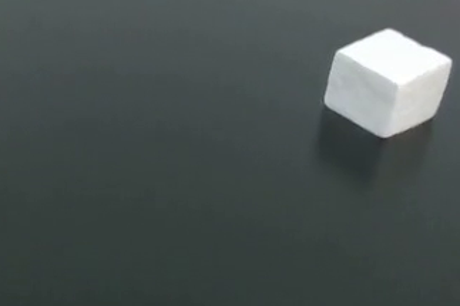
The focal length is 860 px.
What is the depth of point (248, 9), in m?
0.444
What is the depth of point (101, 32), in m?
0.419
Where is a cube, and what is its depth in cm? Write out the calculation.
Position in the image: (388, 80)
Opposite edges: (335, 58), (437, 108)
Size in pixels = √((437 − 335)² + (108 − 58)²) = 114 px
Real size ≈ 4.7 cm
Distance from the camera = focal length × real size ÷ size in pixels = 860 × 4.7 ÷ 114 = 35.5 cm
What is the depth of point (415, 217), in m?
0.309
